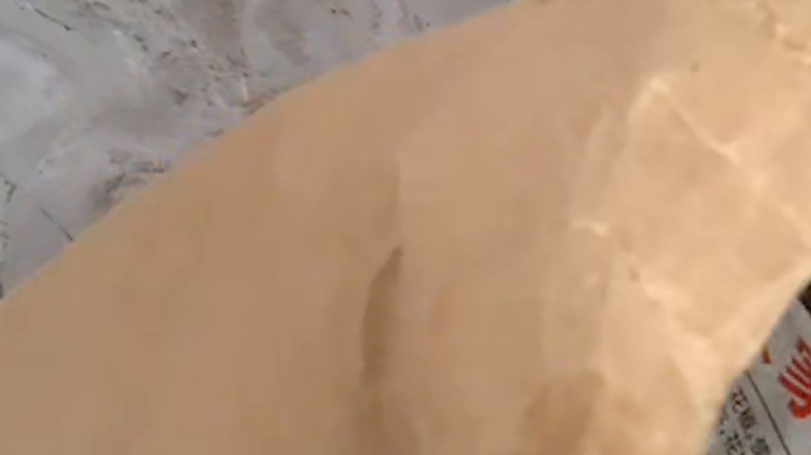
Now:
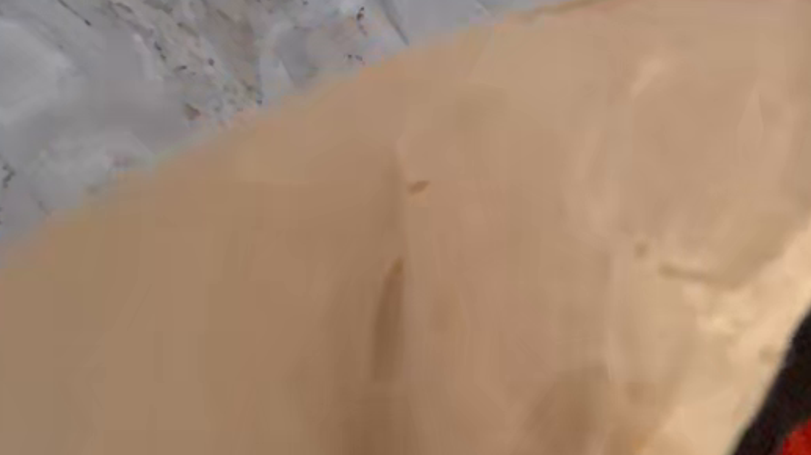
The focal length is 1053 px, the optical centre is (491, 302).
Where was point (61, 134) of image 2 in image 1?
[57, 140]
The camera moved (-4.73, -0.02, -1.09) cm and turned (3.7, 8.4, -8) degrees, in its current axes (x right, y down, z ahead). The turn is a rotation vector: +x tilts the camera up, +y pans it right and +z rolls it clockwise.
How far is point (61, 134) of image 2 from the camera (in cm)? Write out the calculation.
In image 1: (57, 140)
Lens distortion: small, but non-square pixels can throw off triangulation
Depth by eye ≈ 33.4 cm
